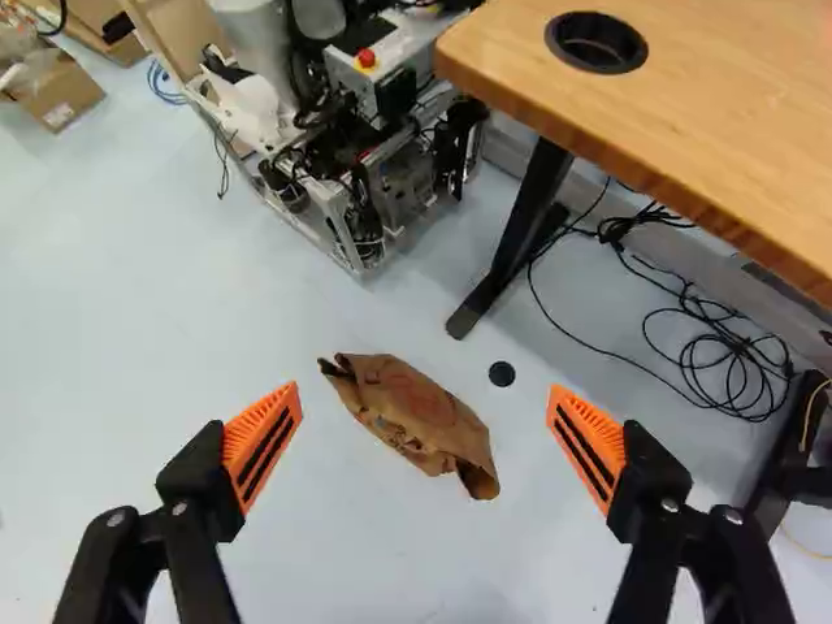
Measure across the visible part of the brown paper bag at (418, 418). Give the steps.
Actual size ≈ 35.1 cm
Edge pixels: (335, 355), (497, 478)
Size in pixels = √((497 - 335)² + (478 - 355)²) = 203 px
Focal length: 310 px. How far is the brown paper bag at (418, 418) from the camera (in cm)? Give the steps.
Depth = focal length × actual size / size in pixels = 310 × 35.1 / 203 = 53.6 cm
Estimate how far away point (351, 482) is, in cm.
77.4
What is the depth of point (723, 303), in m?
0.93
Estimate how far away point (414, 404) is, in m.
0.61
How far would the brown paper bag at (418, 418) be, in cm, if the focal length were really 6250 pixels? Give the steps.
Depth = focal length × actual size / size in pixels = 6250 × 35.1 / 203 = 1080.7 cm
